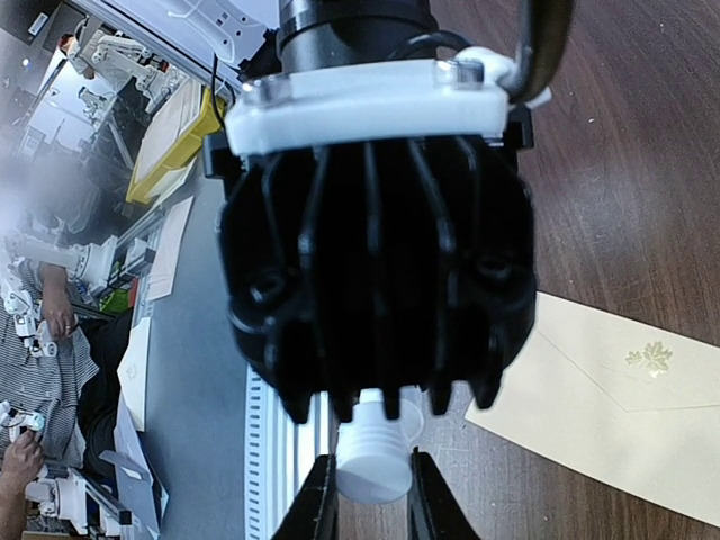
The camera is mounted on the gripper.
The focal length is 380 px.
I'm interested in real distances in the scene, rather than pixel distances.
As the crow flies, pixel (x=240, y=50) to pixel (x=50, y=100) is 377.4 centimetres.
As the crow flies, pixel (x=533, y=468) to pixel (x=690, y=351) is 13.5 centimetres.
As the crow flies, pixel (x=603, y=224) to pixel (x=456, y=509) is 25.8 centimetres.
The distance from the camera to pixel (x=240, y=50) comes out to 39.1 centimetres.
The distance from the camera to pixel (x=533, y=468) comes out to 22.6 centimetres.
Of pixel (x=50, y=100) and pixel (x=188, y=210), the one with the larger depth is pixel (x=50, y=100).
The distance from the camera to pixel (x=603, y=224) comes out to 25.0 centimetres.
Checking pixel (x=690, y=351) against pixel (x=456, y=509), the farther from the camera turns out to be pixel (x=690, y=351).
